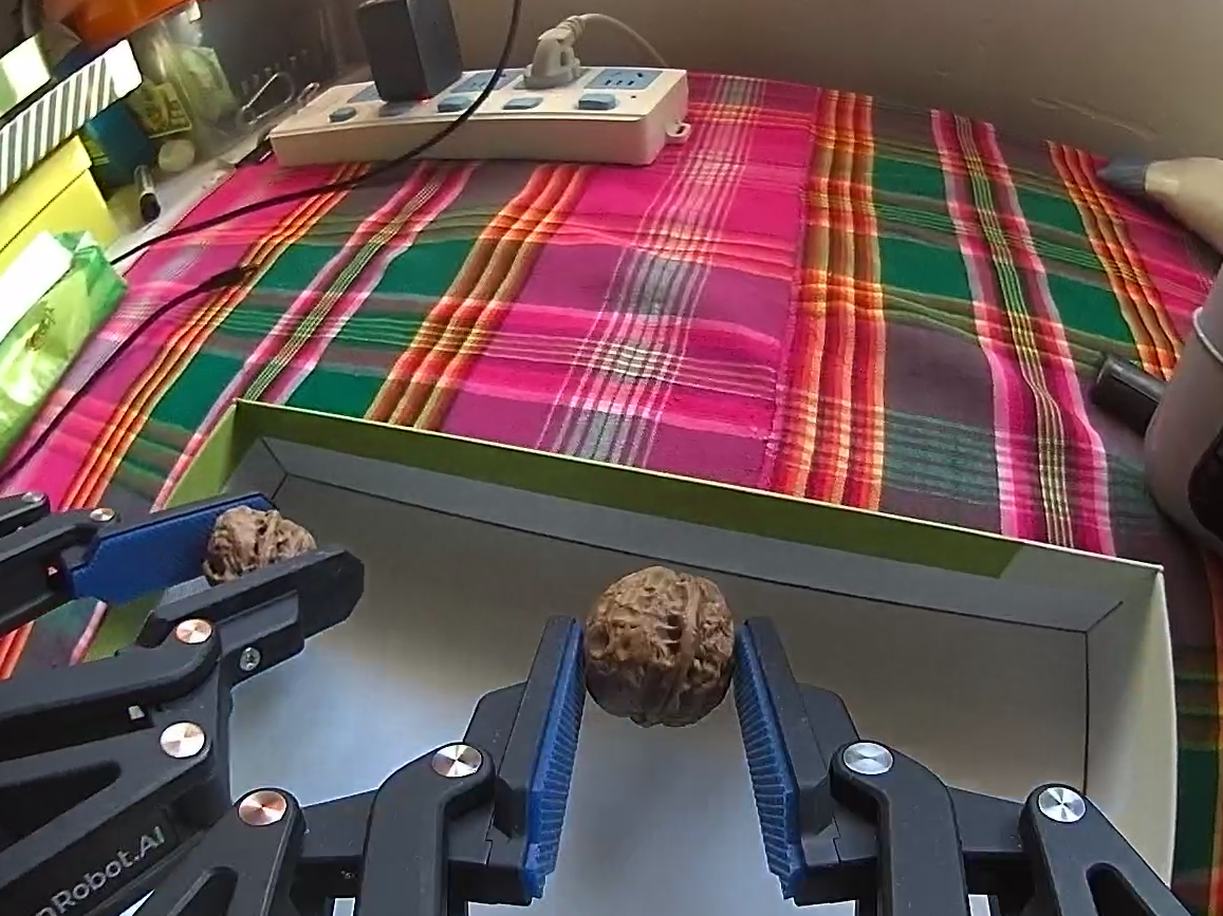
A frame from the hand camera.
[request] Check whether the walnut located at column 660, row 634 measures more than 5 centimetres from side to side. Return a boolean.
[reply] False
